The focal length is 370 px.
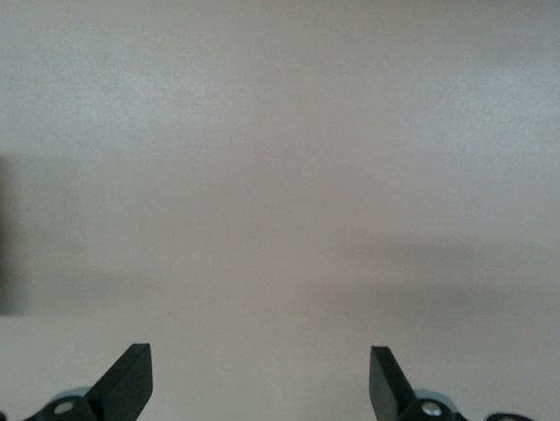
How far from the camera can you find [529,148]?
0.55 meters

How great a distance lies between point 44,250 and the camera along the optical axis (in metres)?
0.58

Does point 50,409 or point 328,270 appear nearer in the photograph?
point 50,409

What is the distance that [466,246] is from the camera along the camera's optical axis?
571 millimetres

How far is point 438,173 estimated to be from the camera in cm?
55.5

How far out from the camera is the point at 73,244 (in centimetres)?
57.6

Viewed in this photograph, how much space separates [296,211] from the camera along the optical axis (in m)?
0.56

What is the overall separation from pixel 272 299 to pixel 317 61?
0.36m

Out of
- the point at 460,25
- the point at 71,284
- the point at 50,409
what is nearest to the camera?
the point at 50,409

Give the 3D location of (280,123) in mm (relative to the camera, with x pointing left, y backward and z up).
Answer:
(0, -546, 127)

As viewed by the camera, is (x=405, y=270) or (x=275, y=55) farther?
(x=405, y=270)

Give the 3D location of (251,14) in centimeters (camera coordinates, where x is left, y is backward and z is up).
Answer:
(4.0, -52.4, 27.3)

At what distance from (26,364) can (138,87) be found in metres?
0.48

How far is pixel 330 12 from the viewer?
1.714ft

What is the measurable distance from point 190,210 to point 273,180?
0.13 metres

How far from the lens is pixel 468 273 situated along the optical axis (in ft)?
1.90

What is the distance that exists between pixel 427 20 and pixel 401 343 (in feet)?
1.61

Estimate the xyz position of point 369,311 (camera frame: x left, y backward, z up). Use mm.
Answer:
(-144, -589, -163)

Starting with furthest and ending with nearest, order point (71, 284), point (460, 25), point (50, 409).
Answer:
point (71, 284) → point (460, 25) → point (50, 409)

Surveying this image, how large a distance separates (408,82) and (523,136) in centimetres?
19.3

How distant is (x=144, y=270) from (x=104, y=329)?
12.2cm

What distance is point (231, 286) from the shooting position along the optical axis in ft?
1.92

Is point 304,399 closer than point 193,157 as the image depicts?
No
